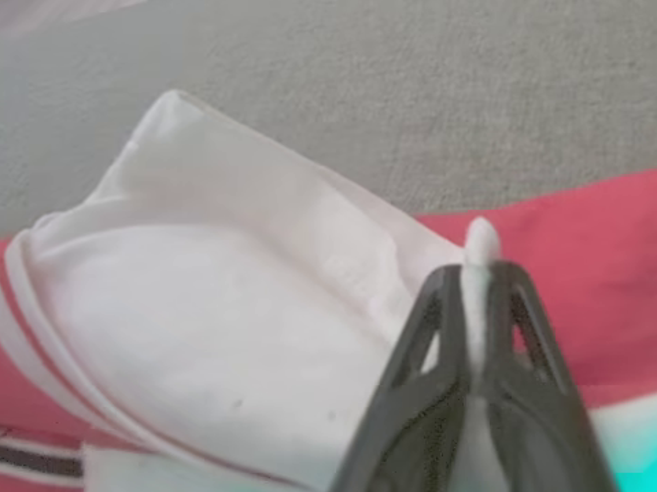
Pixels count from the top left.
Seen from the camera, pixel (61, 56) lies at a depth of 39.9 centimetres.
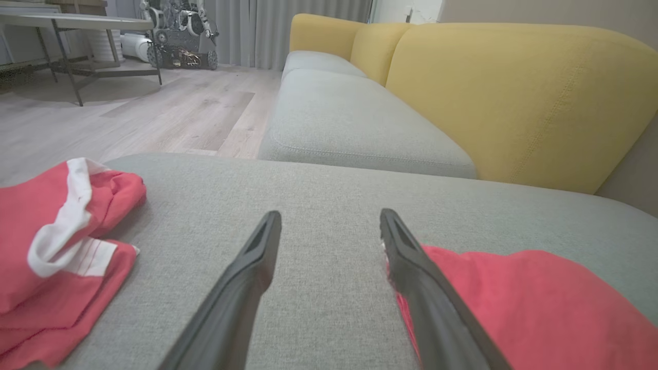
Seen from the camera, pixel (601, 301) lies at a depth of 18.5 centimetres.
